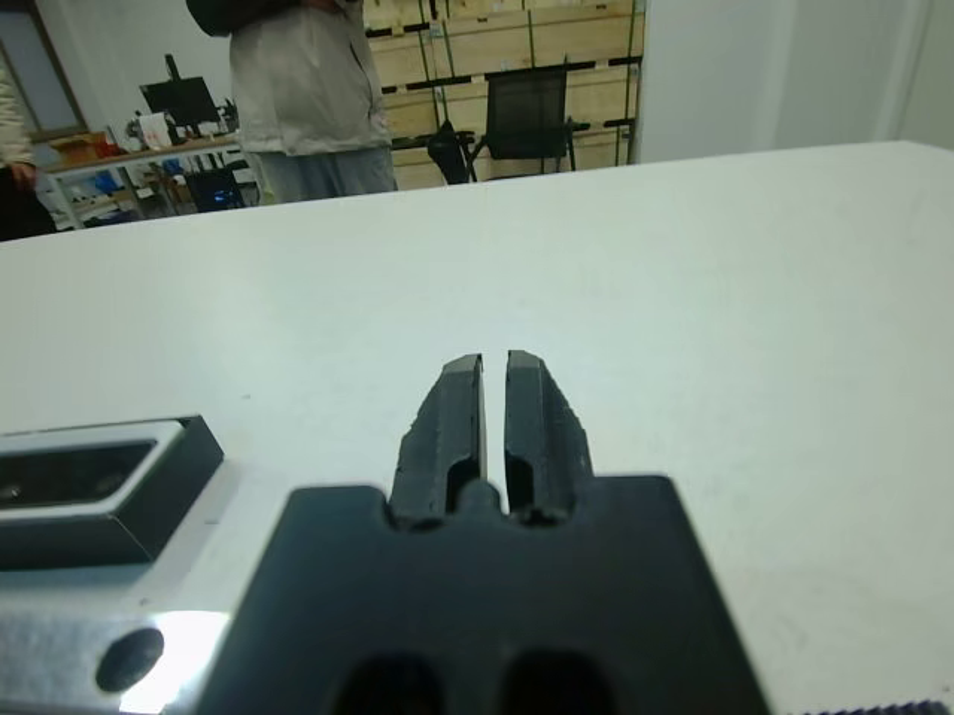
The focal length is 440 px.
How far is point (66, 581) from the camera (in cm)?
13.0
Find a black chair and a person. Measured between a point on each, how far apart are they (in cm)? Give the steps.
Black chair: at (528, 119), depth ≈ 222.6 cm
Person: at (300, 90), depth ≈ 114.1 cm
Difference across the image ≈ 88.3 cm
Depth difference = 222.6 - 114.1 = 108.5 cm
Total distance = √(difference across the image² + depth difference²) = √(88.3² + 108.5²) = 139.9 cm
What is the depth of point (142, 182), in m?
3.68
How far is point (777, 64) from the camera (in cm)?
193.7
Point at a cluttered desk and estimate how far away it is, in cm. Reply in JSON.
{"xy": [151, 157], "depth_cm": 259.0}
